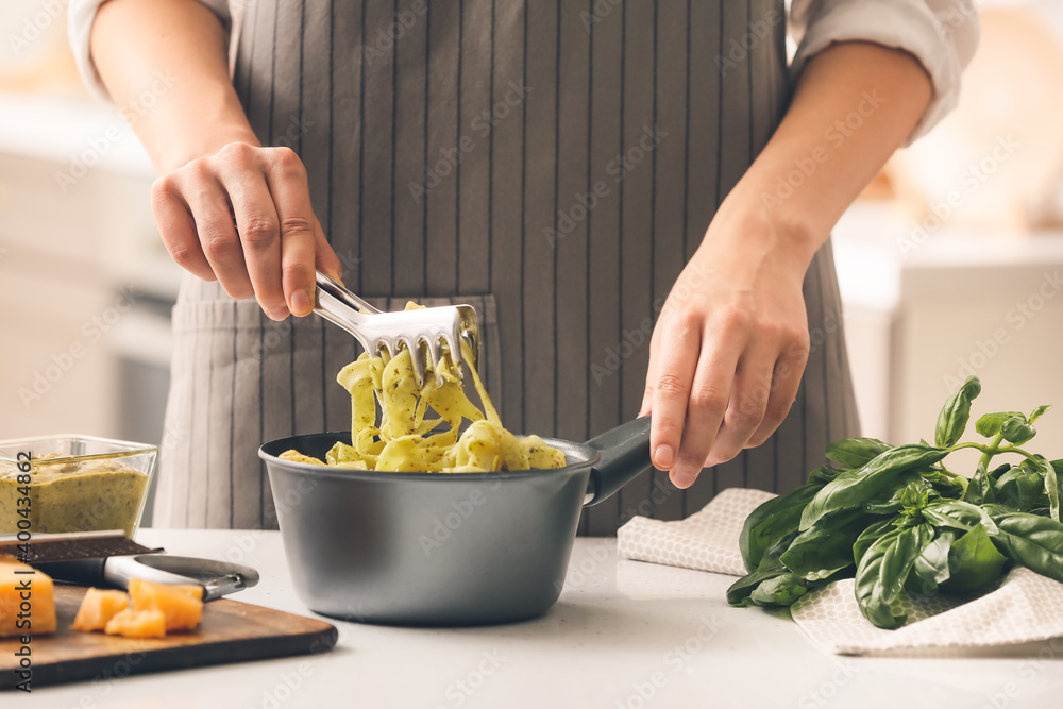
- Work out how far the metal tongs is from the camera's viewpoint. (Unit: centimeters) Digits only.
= 84.8
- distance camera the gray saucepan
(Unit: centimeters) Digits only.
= 77.2
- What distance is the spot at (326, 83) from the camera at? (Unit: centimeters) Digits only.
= 114.9
